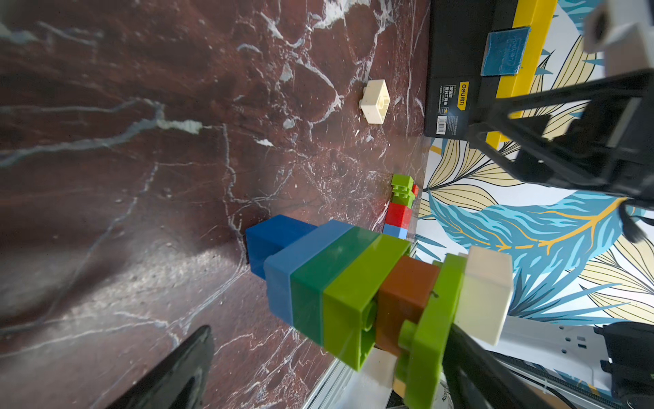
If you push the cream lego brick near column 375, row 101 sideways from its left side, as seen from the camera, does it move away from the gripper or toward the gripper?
away from the gripper

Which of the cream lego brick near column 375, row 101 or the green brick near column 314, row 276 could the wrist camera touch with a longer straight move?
the cream lego brick

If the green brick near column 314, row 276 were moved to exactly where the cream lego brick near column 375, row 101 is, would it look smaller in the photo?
yes

